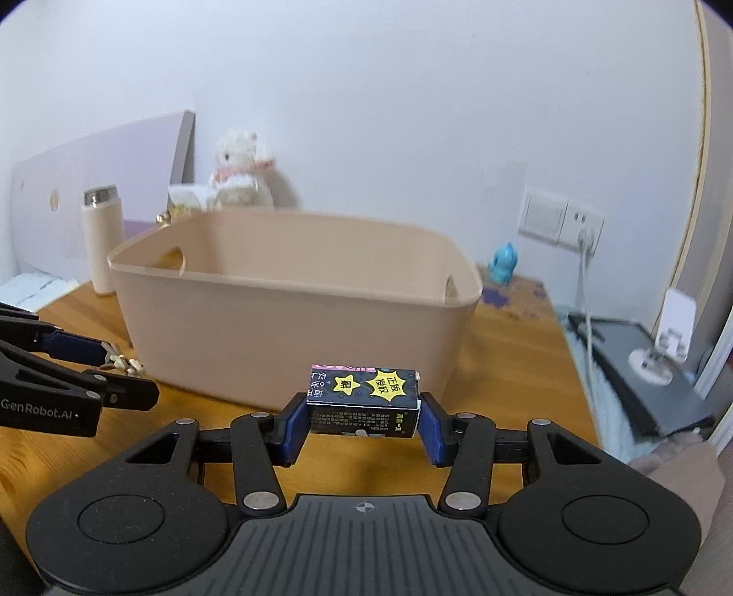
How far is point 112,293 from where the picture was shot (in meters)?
0.403

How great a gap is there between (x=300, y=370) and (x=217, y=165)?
0.575 meters

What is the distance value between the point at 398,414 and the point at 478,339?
0.296 m

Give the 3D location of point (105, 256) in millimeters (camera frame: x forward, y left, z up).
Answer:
(375, 363, 92)

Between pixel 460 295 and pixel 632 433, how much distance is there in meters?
0.376

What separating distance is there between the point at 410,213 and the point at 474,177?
0.487 ft

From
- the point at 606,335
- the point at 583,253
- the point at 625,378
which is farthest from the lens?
the point at 583,253

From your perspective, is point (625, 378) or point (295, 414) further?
point (625, 378)

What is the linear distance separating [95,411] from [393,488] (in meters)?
0.185

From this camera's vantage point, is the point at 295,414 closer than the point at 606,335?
Yes

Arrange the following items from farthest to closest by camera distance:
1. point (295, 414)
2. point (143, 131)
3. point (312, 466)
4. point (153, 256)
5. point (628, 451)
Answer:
point (143, 131)
point (628, 451)
point (153, 256)
point (312, 466)
point (295, 414)

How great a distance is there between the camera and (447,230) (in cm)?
64.5

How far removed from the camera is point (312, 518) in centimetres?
5.3

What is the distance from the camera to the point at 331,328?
20.5cm

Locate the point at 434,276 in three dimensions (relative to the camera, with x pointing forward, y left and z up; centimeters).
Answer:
(35.8, -7.5, 4.8)

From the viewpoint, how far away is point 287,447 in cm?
9.7

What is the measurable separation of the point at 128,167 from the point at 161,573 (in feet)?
3.373

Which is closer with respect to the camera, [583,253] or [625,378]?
[625,378]

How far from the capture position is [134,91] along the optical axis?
2.204ft

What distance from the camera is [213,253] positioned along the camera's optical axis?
384 mm

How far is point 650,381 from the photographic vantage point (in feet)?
1.325

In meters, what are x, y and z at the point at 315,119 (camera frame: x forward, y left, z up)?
(0.613, 0.098, 0.415)

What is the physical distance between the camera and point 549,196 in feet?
1.803
